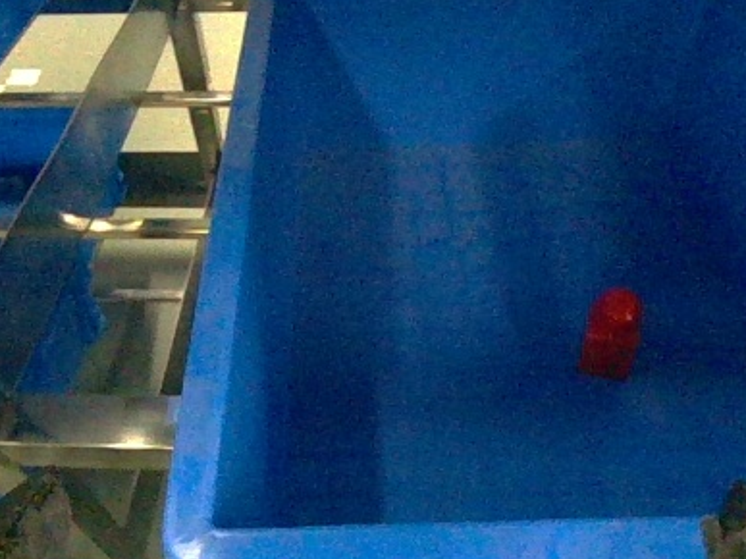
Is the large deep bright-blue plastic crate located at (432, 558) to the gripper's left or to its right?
right
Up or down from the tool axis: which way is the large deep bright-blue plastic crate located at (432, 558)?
down
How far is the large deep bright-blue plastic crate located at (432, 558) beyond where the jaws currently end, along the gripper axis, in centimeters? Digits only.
10.0
